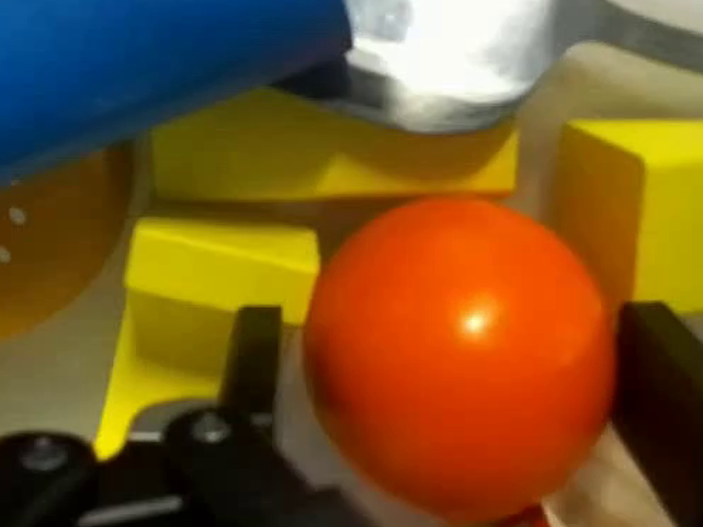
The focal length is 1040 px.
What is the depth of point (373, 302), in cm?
15.4
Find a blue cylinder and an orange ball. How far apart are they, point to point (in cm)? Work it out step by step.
Blue cylinder: pixel (163, 9), depth ≈ 13.1 cm
Orange ball: pixel (459, 325), depth ≈ 14.9 cm
Difference across the image ≈ 5.8 cm
Depth difference = 14.9 - 13.1 = 1.8 cm
Distance = sqrt(difference across the image^2 + depth difference^2) = sqrt(5.8^2 + 1.8^2) = 6.1 cm
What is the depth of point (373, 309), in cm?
15.4
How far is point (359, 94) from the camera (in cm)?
15.8
